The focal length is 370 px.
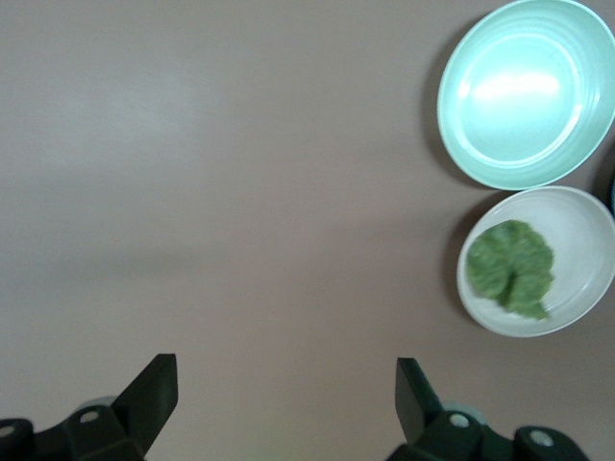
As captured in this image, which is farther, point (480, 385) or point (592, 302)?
point (480, 385)

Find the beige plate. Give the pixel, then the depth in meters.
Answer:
(576, 241), 0.467 meters

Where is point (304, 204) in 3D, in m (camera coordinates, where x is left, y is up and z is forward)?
(0.008, 0.038, 0.460)

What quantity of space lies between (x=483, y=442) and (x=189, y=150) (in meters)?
0.42

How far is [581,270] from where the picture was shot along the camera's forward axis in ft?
1.56

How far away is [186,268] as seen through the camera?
0.48m

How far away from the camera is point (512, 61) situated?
408 millimetres

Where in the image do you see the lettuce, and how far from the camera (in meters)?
[512, 267], 0.467 meters

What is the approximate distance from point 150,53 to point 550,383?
68.5 cm

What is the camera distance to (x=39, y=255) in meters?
0.47

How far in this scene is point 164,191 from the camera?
1.484ft

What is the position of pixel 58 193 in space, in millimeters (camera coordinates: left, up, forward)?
(309, 50, 452)

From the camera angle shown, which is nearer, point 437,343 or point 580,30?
point 580,30

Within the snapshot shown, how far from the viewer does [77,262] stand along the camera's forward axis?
478mm

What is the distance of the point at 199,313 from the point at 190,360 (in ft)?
0.25

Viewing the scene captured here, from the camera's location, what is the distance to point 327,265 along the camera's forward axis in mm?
483

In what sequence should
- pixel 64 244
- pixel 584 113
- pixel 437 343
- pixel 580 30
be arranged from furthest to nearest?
pixel 437 343, pixel 64 244, pixel 584 113, pixel 580 30

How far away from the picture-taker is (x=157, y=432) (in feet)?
0.44

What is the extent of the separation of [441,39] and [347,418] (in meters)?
0.52
